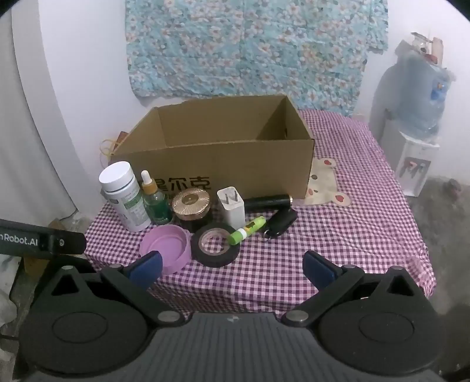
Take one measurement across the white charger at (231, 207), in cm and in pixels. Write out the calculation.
Real size: about 2.7 cm
Endpoints: (221, 211), (243, 204)
Size in the image = sqrt((243 - 221)^2 + (211 - 204)^2) = 23 px
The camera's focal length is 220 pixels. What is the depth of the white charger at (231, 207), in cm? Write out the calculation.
Depth = focal length * real size / size in the image = 220 * 2.7 / 23 = 25.8 cm
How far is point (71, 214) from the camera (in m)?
0.917
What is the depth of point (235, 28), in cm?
75.1
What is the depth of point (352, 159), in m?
0.401
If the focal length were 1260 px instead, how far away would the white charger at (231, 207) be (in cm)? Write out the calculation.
Depth = focal length * real size / size in the image = 1260 * 2.7 / 23 = 147.9 cm
